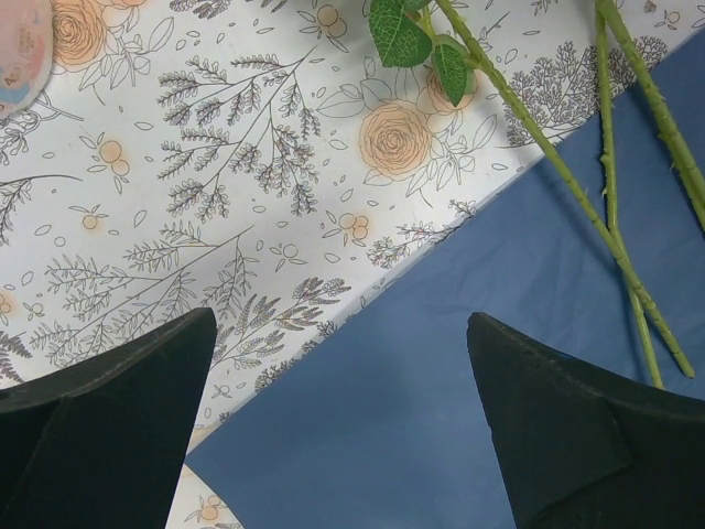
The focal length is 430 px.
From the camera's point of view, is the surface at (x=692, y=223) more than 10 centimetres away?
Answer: Yep.
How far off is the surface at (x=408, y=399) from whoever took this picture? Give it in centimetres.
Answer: 26.2 centimetres.
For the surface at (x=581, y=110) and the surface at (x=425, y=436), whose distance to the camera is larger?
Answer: The surface at (x=425, y=436).
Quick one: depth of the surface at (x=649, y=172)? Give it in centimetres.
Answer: 23.4 centimetres.
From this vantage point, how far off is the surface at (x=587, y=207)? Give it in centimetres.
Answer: 22.6 centimetres.
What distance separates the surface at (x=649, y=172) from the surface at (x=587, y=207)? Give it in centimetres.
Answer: 4.5 centimetres.
